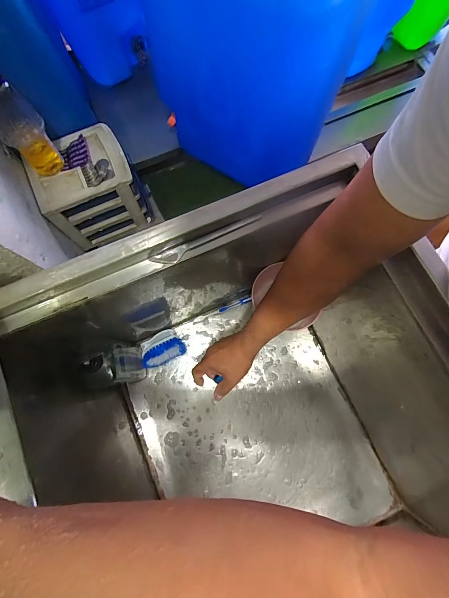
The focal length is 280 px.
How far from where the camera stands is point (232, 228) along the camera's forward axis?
396mm

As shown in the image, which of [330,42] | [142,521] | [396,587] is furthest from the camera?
[330,42]

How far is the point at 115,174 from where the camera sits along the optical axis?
0.50 meters

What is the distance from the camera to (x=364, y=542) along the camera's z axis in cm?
16.5

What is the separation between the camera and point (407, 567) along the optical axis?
146mm

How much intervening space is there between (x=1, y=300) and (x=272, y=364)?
1.952 ft

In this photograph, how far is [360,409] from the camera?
28.08 inches

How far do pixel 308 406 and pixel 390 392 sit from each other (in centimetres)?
21.2

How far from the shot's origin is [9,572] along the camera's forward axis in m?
0.15

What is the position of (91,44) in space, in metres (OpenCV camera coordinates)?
(-0.319, -0.610, 0.670)

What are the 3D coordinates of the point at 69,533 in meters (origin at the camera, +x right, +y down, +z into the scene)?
(-0.092, 0.139, 0.166)

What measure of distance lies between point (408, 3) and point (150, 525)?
1.06m

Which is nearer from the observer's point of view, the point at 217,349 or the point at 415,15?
the point at 217,349

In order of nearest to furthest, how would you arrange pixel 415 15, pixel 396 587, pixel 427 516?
pixel 396 587, pixel 427 516, pixel 415 15

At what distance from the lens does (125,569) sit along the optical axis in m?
0.15

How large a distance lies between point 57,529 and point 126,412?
0.59 meters

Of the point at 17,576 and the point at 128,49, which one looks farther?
the point at 128,49

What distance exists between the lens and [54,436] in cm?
69.9

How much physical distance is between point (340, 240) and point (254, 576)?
30.2 cm

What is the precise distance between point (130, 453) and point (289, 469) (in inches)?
15.68

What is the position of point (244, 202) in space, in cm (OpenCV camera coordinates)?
(2.7, -13.0, 37.9)

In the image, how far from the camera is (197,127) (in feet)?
1.90

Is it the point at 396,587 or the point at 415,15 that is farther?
the point at 415,15
